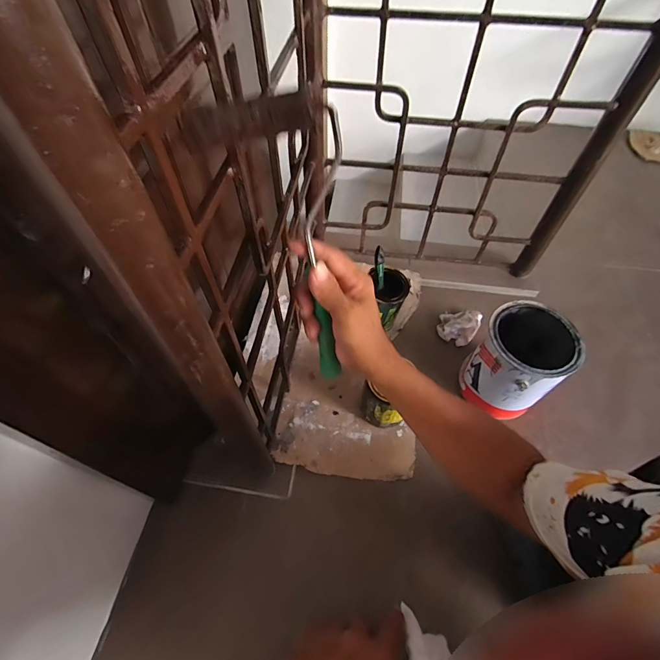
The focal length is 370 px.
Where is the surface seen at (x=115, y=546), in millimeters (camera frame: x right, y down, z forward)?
(-349, 353, 605)

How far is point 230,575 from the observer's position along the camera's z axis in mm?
680

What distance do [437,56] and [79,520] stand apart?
0.95m

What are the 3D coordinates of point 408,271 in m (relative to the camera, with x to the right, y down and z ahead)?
(0.217, -0.163, 1.031)

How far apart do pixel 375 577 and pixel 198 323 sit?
64.0 cm

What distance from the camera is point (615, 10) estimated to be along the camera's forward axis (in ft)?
4.18

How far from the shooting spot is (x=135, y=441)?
0.68m

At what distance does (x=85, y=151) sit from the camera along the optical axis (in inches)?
6.38

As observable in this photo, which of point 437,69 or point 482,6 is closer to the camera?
point 482,6

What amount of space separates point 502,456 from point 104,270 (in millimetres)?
402

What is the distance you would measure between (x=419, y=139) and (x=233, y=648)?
1805mm

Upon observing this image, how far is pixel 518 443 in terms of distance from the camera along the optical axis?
0.41 meters

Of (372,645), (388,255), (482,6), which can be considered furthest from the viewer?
(388,255)

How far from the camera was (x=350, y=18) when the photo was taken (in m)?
0.61

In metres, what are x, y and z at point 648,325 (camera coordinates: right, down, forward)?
(0.920, -0.012, 1.073)

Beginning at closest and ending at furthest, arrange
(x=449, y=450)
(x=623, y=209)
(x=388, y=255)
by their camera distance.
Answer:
(x=449, y=450) < (x=388, y=255) < (x=623, y=209)

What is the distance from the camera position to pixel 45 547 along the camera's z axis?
49.0 centimetres

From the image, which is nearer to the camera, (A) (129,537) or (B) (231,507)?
(A) (129,537)

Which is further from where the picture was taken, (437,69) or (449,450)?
(437,69)

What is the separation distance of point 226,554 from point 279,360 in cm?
37.4

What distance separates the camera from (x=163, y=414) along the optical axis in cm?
71.5

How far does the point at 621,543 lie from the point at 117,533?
677 millimetres

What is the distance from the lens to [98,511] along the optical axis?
57.7 centimetres
